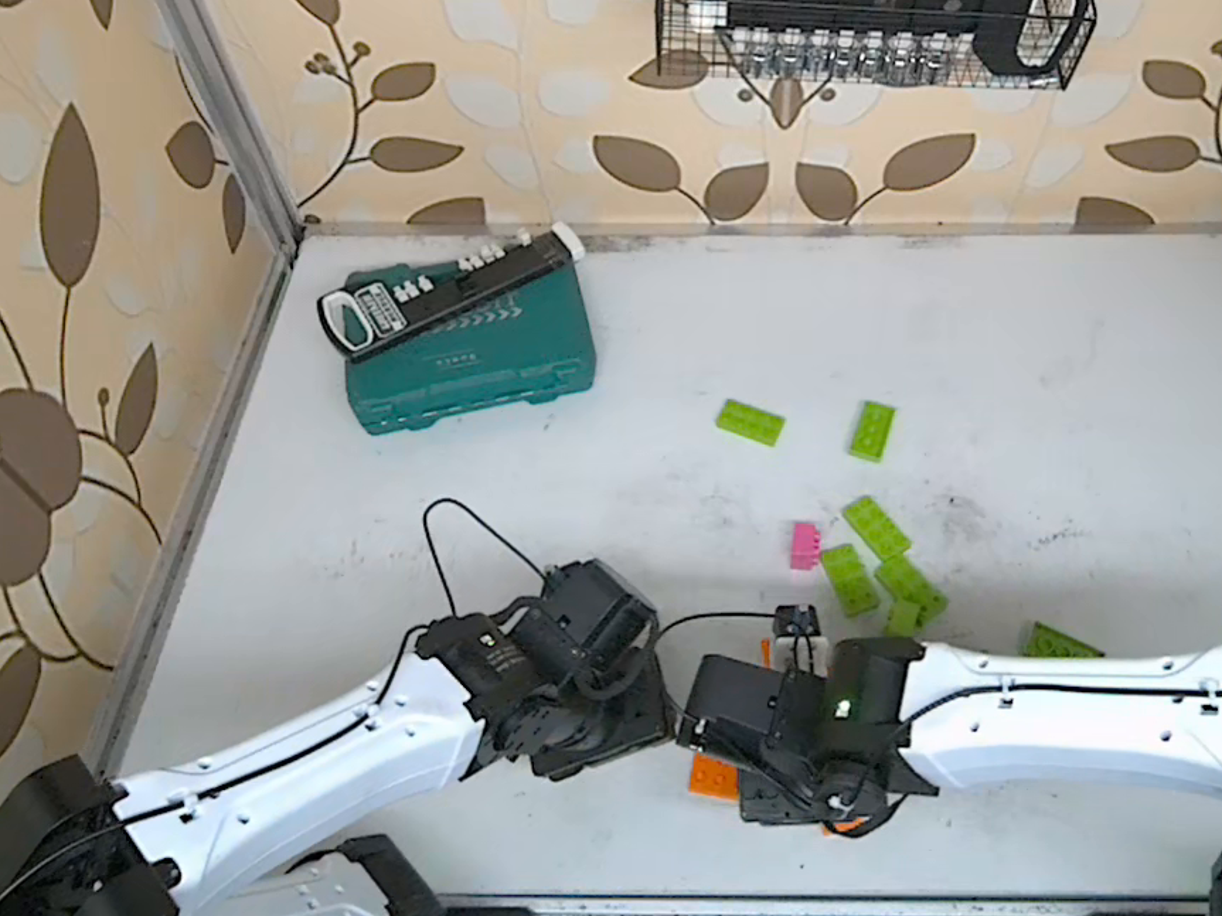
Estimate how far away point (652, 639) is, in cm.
69.0
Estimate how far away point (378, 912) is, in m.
0.632
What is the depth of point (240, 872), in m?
0.473
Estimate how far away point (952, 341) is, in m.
1.123
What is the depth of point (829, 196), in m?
1.229
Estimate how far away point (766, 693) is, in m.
0.624
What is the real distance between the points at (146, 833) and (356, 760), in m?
0.099
